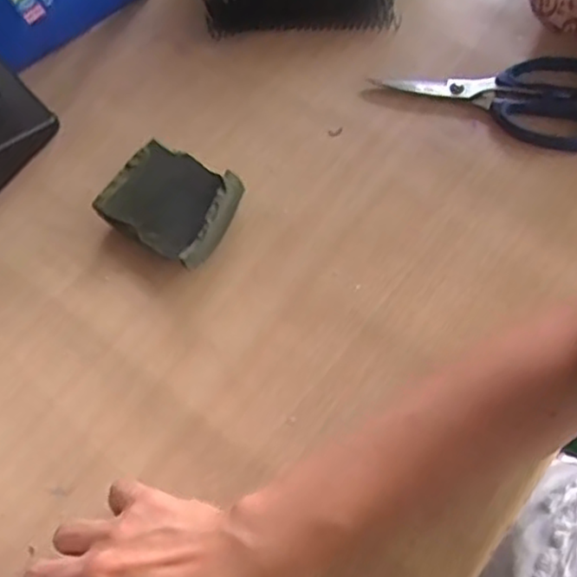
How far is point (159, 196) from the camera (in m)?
0.477
